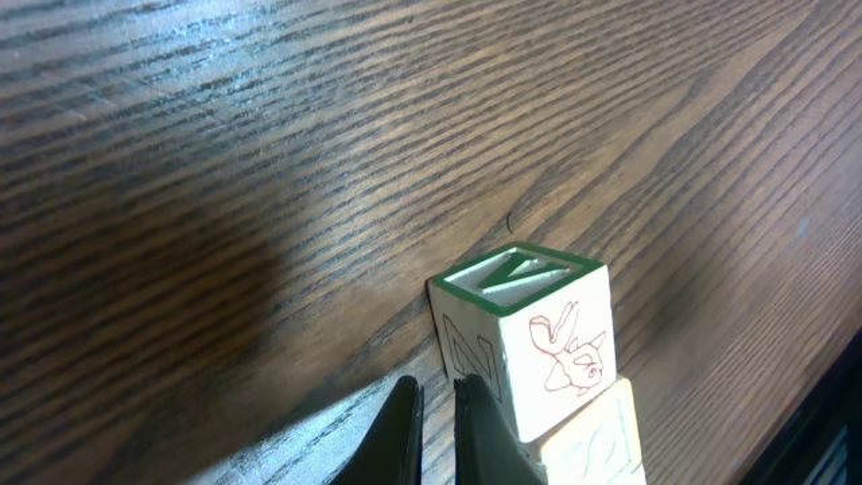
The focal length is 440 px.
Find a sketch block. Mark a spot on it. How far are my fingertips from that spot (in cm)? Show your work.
Where the fingertips would meet: pixel (428, 398), depth ≈ 9.5 cm
Sketch block: pixel (519, 301), depth ≈ 8.9 cm
Ahead = object depth - fingertip depth = 8.9 - 9.5 = -0.6 cm
Right of the fingertips ≈ 1.8 cm
Down from the fingertips ≈ -2.2 cm
Distance = sqrt(ahead^2 + right^2 + down^2) = sqrt((-0.6)^2 + 1.8^2 + (-2.2)^2) = 2.9 cm
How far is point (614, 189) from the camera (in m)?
0.135
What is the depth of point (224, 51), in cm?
7.7
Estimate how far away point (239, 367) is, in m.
0.088
